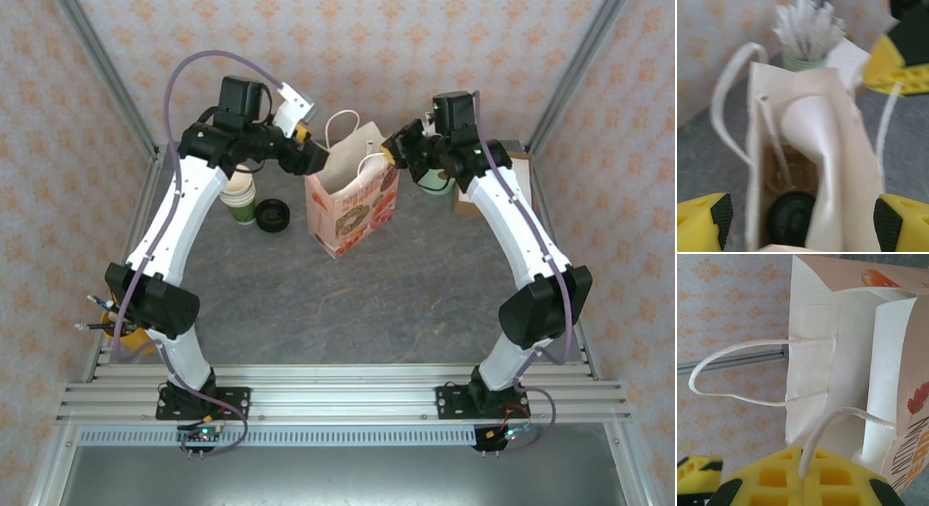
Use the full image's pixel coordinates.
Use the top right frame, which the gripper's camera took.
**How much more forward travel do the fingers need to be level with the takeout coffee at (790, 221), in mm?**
131 millimetres

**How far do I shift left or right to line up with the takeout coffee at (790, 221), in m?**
0.018 metres to the left

